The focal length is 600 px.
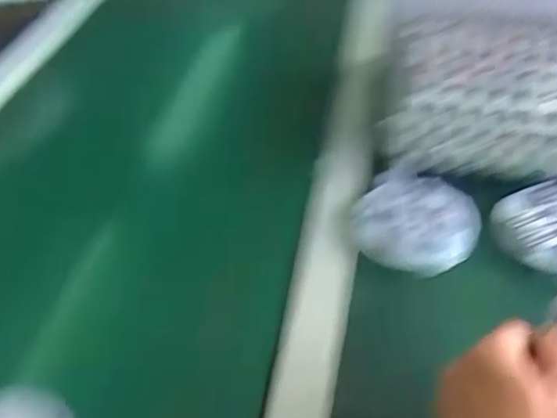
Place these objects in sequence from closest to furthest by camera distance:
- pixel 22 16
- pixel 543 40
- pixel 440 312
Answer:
pixel 440 312
pixel 543 40
pixel 22 16

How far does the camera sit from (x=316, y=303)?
1.673 feet

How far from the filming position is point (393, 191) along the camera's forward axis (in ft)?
1.893

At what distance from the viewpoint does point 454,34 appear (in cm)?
66.1

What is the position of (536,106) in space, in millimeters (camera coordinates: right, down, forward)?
(251, -99, 577)

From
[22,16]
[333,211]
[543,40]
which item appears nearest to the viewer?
[333,211]

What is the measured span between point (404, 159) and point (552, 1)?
34.6 cm

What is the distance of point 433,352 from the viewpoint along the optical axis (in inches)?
20.12

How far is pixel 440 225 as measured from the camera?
0.541 metres

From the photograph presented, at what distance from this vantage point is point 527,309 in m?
0.512

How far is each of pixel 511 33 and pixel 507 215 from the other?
240 mm

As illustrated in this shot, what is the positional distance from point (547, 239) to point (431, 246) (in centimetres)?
10.5

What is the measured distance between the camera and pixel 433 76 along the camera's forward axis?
1.987 ft

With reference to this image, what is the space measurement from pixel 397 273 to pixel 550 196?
179 mm

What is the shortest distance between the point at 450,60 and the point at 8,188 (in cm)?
59.5

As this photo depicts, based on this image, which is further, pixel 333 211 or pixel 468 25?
pixel 468 25

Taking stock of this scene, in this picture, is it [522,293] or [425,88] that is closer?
[522,293]

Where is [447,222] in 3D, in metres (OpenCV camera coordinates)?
(0.153, 0.012, 0.542)

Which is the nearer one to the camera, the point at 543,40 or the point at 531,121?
the point at 531,121

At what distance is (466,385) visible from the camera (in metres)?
0.348

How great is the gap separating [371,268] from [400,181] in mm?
115

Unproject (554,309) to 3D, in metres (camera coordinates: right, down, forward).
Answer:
(0.184, 0.067, 0.396)

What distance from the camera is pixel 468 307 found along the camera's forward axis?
0.514m
